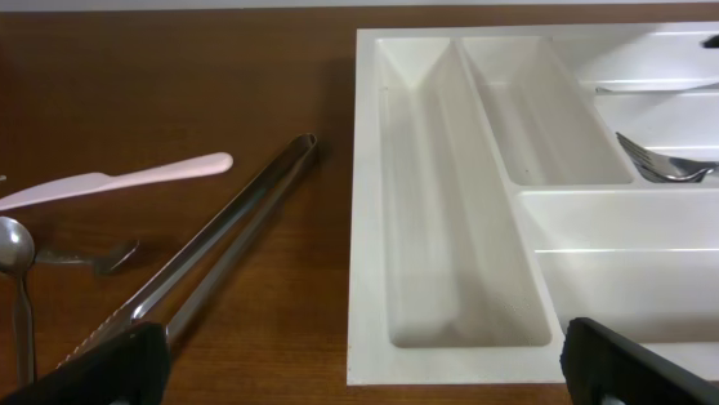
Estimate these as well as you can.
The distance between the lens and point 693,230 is 10 inches.
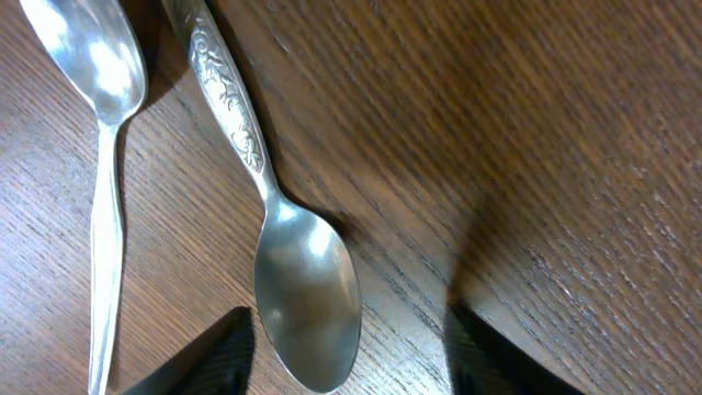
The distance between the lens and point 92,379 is 5 inches.
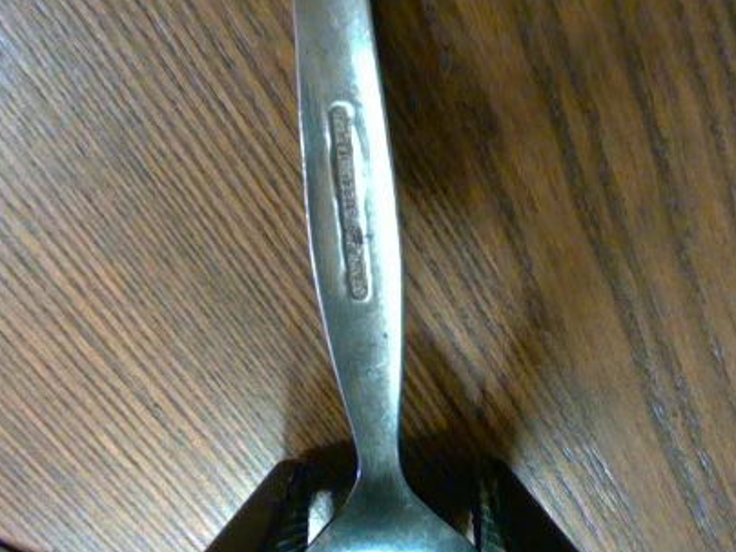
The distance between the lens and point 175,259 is 3 inches.
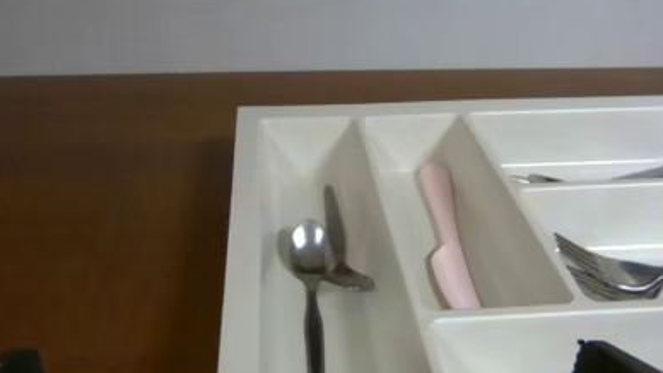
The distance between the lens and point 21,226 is 15 inches.
